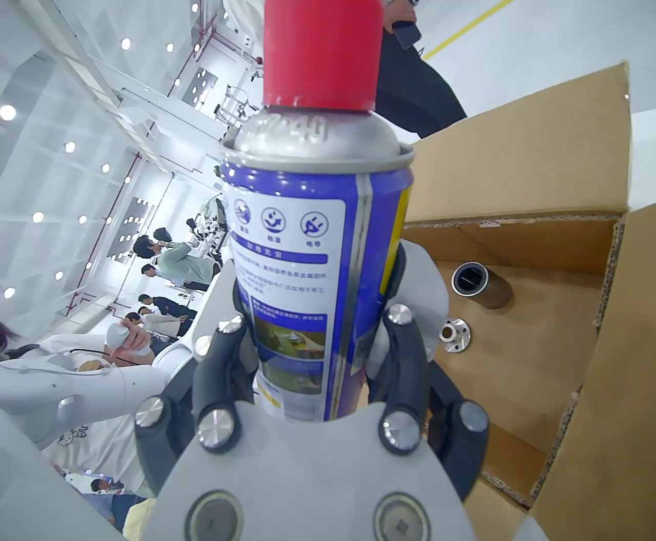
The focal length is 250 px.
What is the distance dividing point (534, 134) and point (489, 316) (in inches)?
10.08

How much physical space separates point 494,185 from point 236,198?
11.20 inches

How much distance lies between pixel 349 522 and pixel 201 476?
32mm

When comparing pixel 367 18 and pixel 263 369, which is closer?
pixel 367 18

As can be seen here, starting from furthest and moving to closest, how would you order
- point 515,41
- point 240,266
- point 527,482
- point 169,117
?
point 169,117 → point 515,41 → point 527,482 → point 240,266

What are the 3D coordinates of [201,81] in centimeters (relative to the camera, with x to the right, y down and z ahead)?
(-279.1, -433.7, 577.0)

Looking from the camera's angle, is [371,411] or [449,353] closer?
[371,411]

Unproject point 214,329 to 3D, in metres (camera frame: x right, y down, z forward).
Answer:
(-0.036, 0.025, 0.087)

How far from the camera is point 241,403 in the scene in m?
0.065

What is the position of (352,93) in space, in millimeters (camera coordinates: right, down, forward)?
(10, -45, 64)

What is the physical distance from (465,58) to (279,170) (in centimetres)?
242.3

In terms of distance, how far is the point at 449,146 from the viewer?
0.303m

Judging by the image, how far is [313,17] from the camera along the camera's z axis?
2.19 inches

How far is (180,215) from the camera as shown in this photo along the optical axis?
239.89 inches

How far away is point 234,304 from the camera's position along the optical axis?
96 mm

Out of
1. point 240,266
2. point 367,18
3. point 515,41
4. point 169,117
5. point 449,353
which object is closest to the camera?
point 367,18

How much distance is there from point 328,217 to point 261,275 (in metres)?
0.029

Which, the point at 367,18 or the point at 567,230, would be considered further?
the point at 567,230

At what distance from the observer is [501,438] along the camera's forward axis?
0.867ft

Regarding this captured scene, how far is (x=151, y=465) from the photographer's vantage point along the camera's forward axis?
0.187 ft

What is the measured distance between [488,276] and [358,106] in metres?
0.338

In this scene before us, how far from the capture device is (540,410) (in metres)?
0.266

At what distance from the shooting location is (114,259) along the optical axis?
5.737 m
